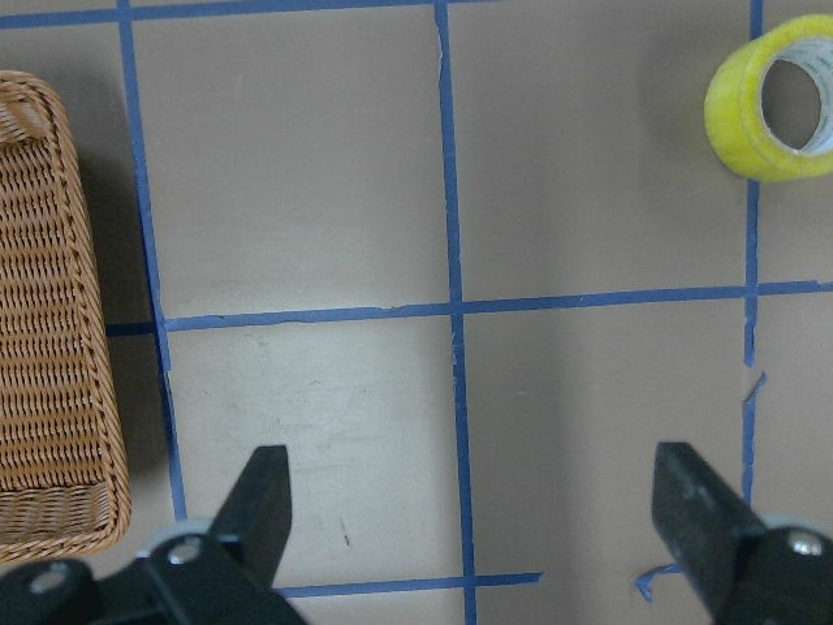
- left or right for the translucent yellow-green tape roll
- To line up with the translucent yellow-green tape roll, the gripper must shift right.
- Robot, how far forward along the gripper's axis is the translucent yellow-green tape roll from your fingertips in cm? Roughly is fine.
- Along the tool axis, the translucent yellow-green tape roll sits beyond the tool tip by 31 centimetres.
